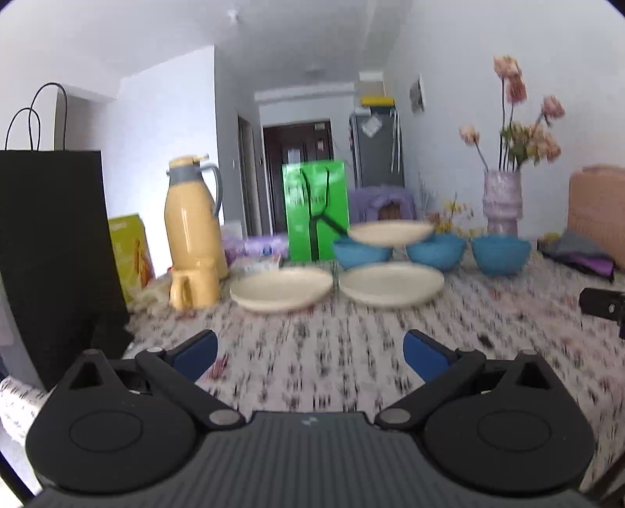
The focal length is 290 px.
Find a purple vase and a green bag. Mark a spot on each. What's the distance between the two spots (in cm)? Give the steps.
Purple vase: at (502, 201), depth ≈ 73.0 cm
Green bag: at (315, 187), depth ≈ 79.5 cm
Difference across the image ≈ 56.3 cm
Depth difference = 79.5 − 73.0 = 6.5 cm
Straight-line distance = √(difference across the image² + depth difference²) = √(56.3² + 6.5²) = 56.7 cm
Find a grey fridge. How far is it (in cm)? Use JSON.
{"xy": [376, 135], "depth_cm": 319.1}
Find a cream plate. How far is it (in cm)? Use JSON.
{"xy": [383, 284], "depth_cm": 58.3}
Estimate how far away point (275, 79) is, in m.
3.912
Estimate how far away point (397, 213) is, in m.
1.435
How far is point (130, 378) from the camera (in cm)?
8.1
